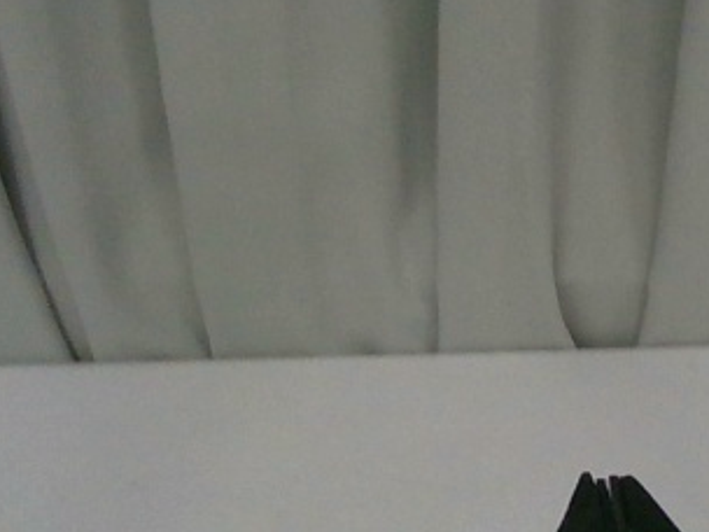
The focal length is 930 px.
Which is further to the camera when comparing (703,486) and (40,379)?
(40,379)

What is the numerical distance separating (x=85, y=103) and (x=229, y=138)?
0.08m

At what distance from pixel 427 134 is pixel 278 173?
0.288 ft

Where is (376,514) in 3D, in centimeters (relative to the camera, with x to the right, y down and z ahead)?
(1.2, 13.1, 49.0)

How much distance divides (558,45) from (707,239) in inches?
5.91

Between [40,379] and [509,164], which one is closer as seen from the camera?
[509,164]

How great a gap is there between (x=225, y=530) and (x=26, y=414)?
0.588 ft

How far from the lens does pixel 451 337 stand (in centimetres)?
60.5

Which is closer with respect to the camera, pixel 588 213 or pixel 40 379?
pixel 588 213

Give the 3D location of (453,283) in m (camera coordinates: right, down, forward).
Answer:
(0.062, 0.011, 0.575)

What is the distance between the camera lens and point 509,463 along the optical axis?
1.684ft

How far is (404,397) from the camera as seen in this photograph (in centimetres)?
57.8

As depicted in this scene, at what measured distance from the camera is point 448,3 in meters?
0.47

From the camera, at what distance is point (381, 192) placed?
0.55 m

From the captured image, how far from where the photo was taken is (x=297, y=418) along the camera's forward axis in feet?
1.87

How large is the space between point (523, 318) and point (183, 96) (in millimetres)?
244

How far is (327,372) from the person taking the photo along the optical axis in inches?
24.12

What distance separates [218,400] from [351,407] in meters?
0.08

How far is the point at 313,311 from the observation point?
23.82 inches

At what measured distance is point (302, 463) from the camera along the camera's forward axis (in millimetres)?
533

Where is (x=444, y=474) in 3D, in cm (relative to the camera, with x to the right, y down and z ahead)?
(5.0, 11.6, 51.2)
